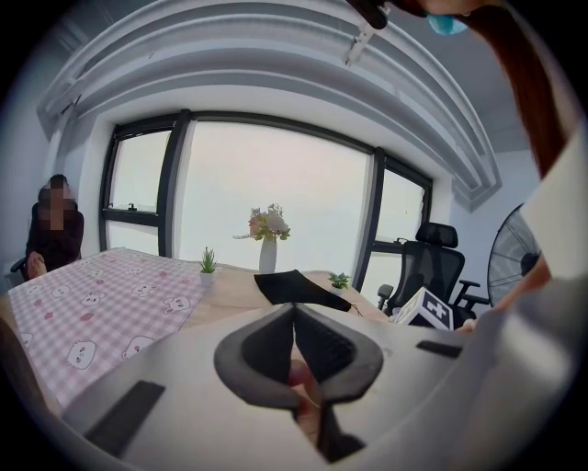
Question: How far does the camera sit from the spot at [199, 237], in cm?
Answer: It's roughly 98.1 centimeters from the lens.

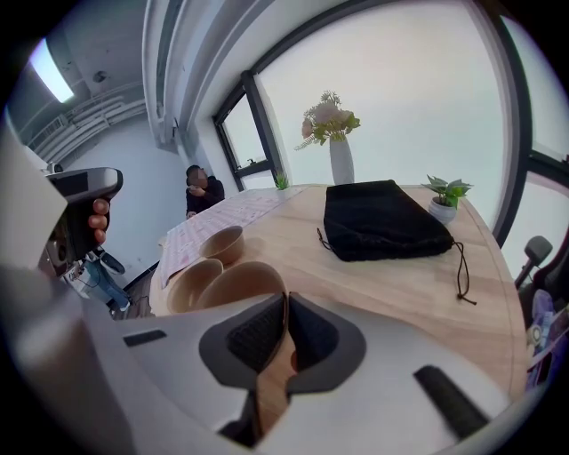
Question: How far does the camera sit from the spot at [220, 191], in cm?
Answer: It's roughly 157.4 centimeters from the lens.

